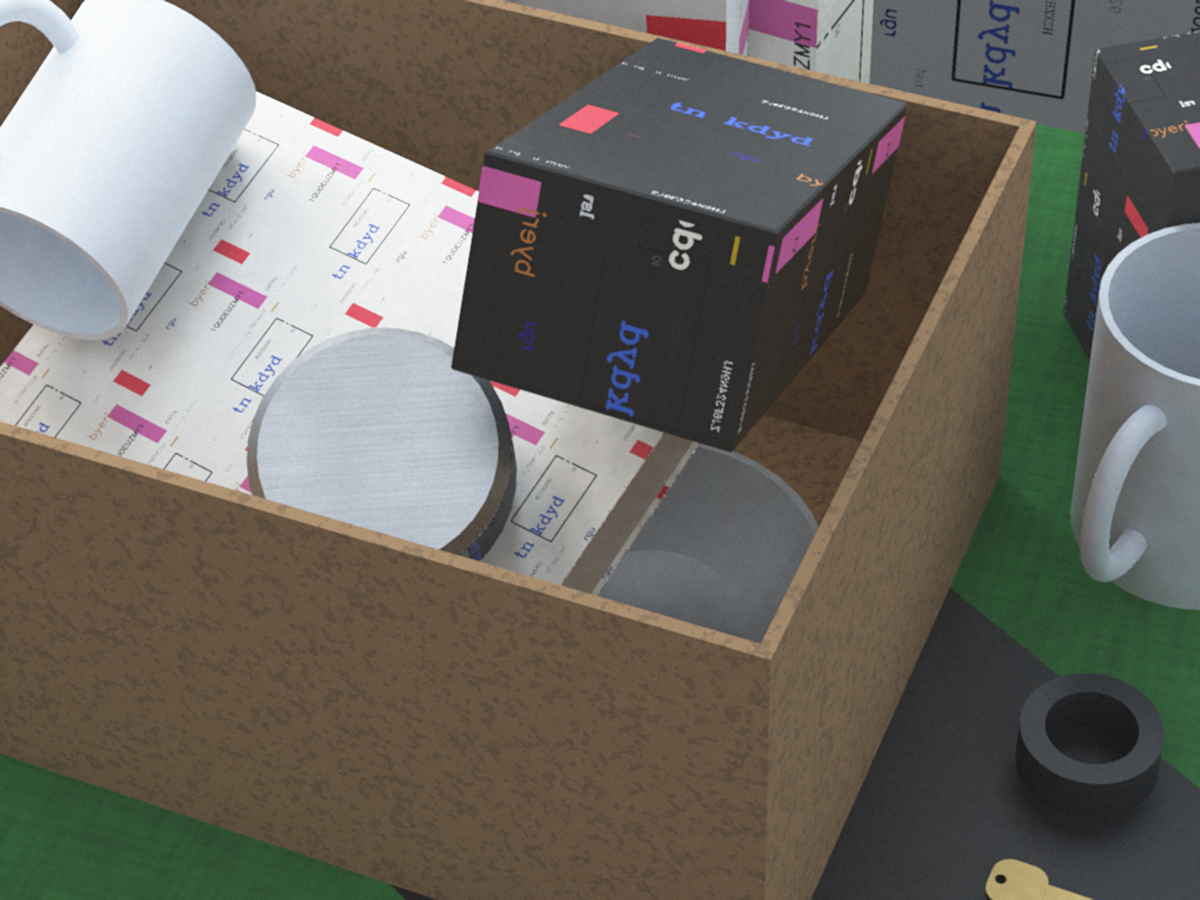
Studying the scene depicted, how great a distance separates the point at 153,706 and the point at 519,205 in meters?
0.223

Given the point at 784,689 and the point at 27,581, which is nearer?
the point at 784,689

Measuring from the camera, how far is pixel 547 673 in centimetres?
81.7

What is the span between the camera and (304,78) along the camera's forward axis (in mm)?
1059

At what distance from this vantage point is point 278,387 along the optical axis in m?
0.887

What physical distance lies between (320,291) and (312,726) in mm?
166

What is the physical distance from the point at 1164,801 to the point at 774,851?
0.565ft

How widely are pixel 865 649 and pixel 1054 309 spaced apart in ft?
0.911

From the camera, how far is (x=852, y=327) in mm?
1032

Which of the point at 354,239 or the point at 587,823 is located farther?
the point at 354,239

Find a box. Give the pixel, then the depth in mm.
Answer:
(676, 239), 802 mm

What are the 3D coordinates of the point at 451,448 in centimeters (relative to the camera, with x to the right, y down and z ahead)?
(-4.7, 0.0, 87.9)

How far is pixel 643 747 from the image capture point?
2.698 feet

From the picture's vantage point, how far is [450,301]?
95.5 cm

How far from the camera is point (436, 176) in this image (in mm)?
982

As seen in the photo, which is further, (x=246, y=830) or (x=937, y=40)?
(x=937, y=40)

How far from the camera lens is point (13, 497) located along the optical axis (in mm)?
866

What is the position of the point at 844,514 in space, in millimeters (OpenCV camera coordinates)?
(72, 19, 814)
